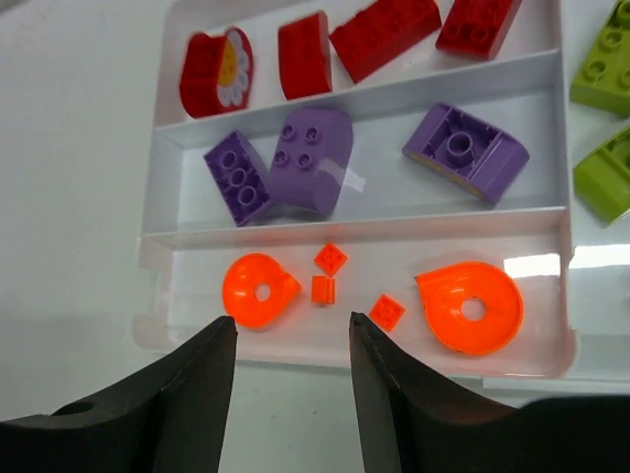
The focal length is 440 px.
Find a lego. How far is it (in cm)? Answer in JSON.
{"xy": [482, 159], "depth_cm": 22.4}
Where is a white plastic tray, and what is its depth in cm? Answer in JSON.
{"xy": [401, 221], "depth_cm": 23.3}
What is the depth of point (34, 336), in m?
0.385
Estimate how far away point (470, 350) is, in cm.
21.9
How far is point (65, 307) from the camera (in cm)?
37.5
